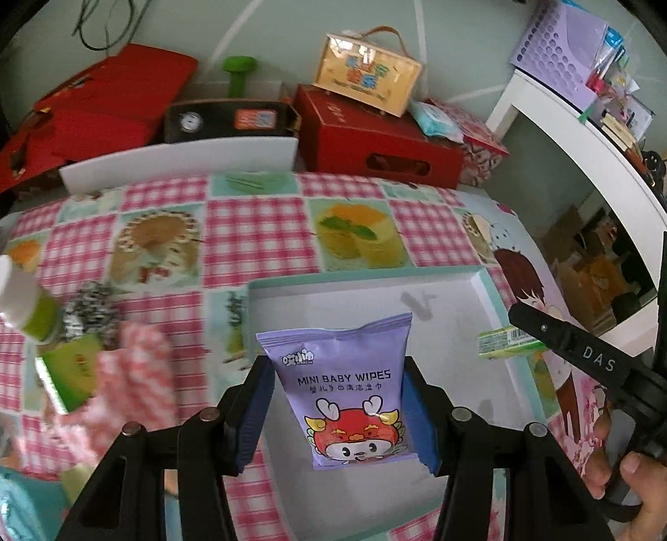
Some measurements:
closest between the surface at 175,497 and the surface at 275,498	the surface at 175,497
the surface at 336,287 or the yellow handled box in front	the surface at 336,287
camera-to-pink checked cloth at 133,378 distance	0.151 meters
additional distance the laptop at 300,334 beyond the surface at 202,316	no laptop visible
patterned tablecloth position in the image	253,236
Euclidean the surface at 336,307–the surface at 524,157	1.091 meters
